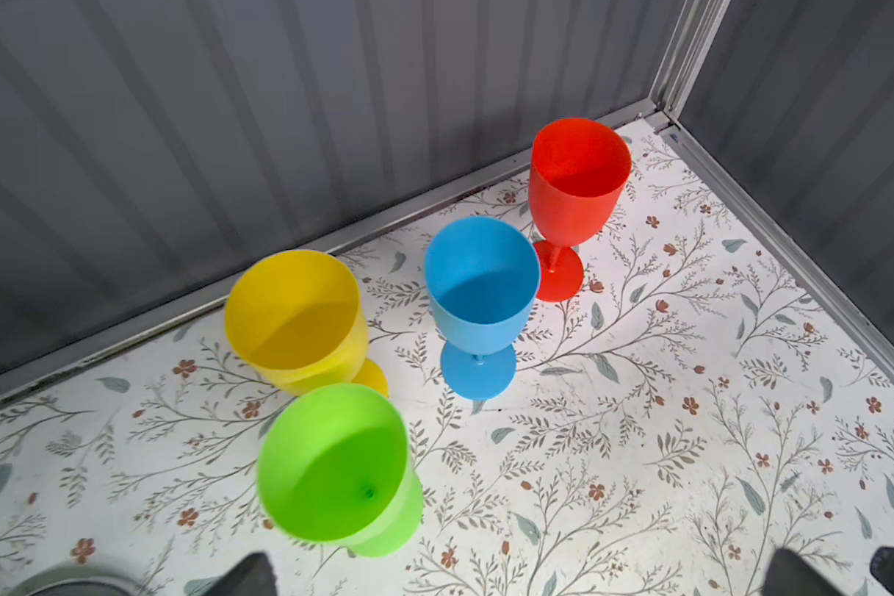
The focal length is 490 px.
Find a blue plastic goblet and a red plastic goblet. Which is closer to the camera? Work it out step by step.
Blue plastic goblet: pixel (480, 258), depth ≈ 40.1 cm
Red plastic goblet: pixel (583, 163), depth ≈ 44.8 cm
Compare the depths: 40.1 < 44.8
Closer: blue plastic goblet
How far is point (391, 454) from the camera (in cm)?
33.5
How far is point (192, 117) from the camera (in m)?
0.39
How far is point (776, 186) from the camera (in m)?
0.65
